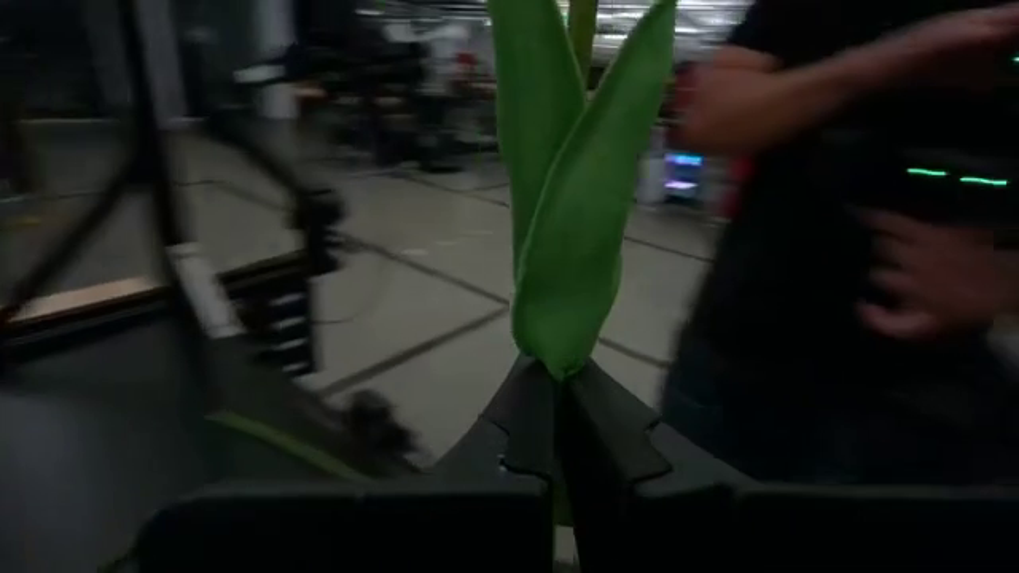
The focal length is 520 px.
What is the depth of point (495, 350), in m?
2.394
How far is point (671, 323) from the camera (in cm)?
280.0
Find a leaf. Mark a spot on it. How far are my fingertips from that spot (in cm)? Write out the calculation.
Where the fingertips would meet: at (560, 381), depth ~ 11.0 cm
Leaf: at (567, 280), depth ~ 9.5 cm
Forward = object depth - fingertip depth = 9.5 - 11.0 = -1.5 cm
Right of the fingertips ~ 0.0 cm
Down from the fingertips ~ -2.1 cm
Total distance = sqrt(forward**2 + right**2 + down**2) = sqrt((-1.5)**2 + 0.0**2 + (-2.1)**2) = 2.6 cm
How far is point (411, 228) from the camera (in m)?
3.934
